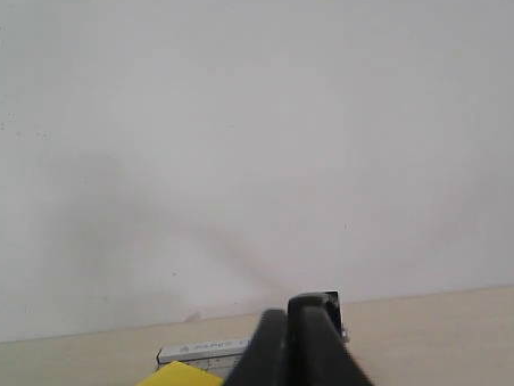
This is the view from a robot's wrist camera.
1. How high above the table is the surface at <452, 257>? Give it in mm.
44
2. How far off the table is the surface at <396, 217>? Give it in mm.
103
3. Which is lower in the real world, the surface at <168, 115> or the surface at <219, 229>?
surface at <219, 229>
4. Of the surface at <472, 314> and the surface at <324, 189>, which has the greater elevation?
surface at <324, 189>
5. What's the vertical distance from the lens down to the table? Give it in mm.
321
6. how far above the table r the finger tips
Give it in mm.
258
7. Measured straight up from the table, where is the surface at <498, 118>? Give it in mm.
202
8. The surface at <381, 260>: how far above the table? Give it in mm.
51
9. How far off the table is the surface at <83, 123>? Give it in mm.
265
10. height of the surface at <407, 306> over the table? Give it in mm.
0
